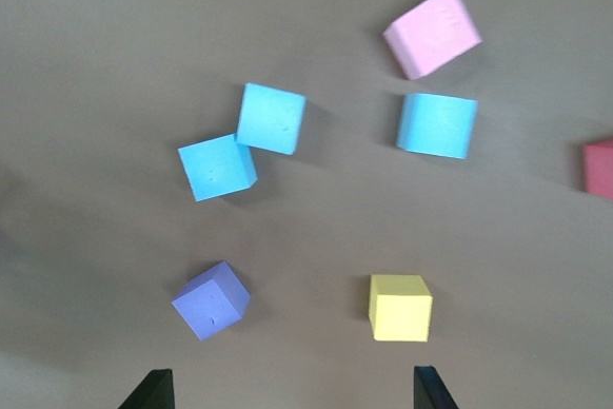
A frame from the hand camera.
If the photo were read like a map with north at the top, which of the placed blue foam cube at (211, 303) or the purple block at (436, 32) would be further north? the purple block
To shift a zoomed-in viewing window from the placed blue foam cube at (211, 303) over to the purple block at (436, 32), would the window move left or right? right
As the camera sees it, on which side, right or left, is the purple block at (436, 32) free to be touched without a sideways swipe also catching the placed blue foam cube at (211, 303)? right
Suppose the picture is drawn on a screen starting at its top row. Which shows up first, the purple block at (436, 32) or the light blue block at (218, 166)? the purple block
